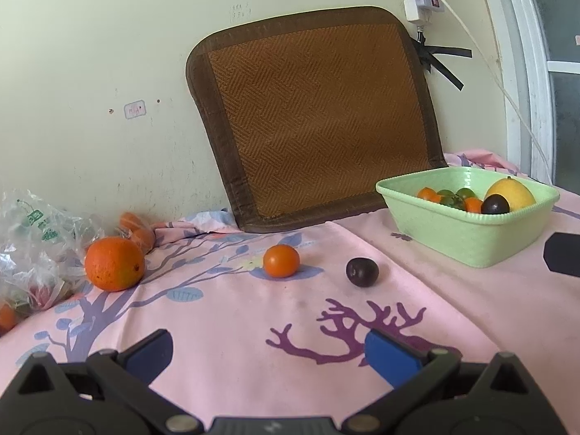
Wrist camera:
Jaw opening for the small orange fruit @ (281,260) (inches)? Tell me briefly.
1.3 inches or so.
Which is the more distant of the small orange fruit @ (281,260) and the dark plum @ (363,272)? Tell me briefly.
the small orange fruit
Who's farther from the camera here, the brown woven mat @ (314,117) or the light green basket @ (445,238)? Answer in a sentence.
The farther one is the brown woven mat.
